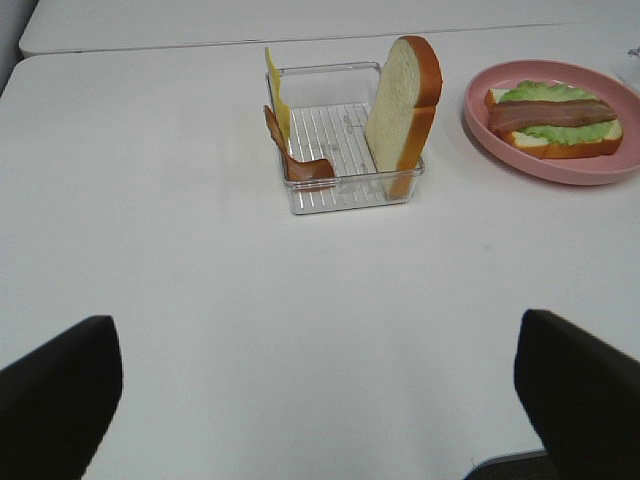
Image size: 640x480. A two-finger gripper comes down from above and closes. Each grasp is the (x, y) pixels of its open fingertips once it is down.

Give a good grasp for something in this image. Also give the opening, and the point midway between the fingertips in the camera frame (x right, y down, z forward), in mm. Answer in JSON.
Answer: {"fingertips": [[334, 152], [360, 212]], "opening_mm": 89, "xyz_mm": [29, -38, 493]}

